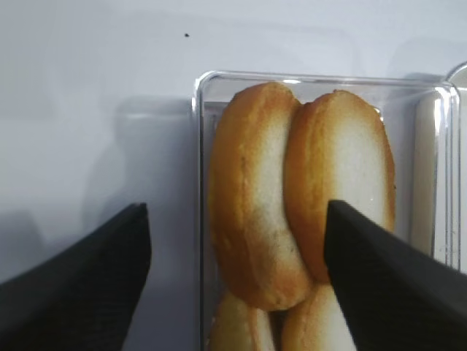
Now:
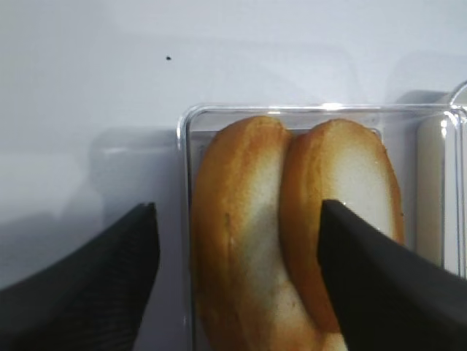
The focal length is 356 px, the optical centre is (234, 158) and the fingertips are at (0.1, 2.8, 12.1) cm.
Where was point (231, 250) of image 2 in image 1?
[244, 189]
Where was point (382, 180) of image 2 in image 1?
[379, 153]
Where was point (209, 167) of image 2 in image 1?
[228, 117]
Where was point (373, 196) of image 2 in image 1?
[369, 165]
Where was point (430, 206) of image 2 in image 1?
[422, 180]
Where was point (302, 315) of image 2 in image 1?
[298, 261]
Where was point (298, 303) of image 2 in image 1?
[296, 250]
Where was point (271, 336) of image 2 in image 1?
[271, 270]
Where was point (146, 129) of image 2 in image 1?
[164, 98]
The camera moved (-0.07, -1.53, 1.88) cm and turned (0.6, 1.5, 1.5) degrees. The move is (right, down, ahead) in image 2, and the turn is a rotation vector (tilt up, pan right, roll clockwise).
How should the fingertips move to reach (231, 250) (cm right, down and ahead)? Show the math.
Match in image 1: (244, 189)
Lens distortion: small
With the camera's turn undone = (244, 189) rotated by (-0.6, -1.5, -1.5) degrees = (236, 193)
Shift in y = 193 - 250 = -57 px
Pixels from centre = 193 - 158 = 35 px
Depth = (focal length * move down - pixels from centre * move ahead) / shift = (356 * (-1.53) - 35 * 1.88) / (-57) = (-544.68 - 65.8) / (-57) = -610.48 / (-57) = 10.7 cm
Right of the camera = (x - centre x) * depth / focal length = (231 - 234) * 10.7 / 356 = -0.1 cm
Down from the camera = (y - centre y) * depth / focal length = (250 - 158) * 10.7 / 356 = 2.8 cm
From the fingertips = (right, down, depth) - fingertips = (-0.1, 2.8, 10.7) - (0.1, 2.8, 12.1) = (-0.2, 0.0, -1.4) cm
Is that point where the fingertips would close? yes
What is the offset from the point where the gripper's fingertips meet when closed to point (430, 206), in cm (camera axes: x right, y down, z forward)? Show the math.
Match in image 1: (422, 180)
Lens distortion: small
With the camera's turn undone = (422, 180) rotated by (-0.6, -1.5, -1.5) degrees = (411, 179)
Shift in y = 179 - 206 = -27 px
Pixels from centre = 179 - 158 = 21 px
Depth = (focal length * move down - pixels from centre * move ahead) / shift = (356 * (-1.53) - 21 * 1.88) / (-27) = (-544.68 - 39.48) / (-27) = -584.16 / (-27) = 21.6 cm
Right of the camera: about 11.7 cm
Down from the camera: about 2.8 cm
From the fingertips = (right, down, depth) - fingertips = (11.7, 2.8, 21.6) - (0.1, 2.8, 12.1) = (11.6, 0.0, 9.5) cm
Is that point where the fingertips would close? no
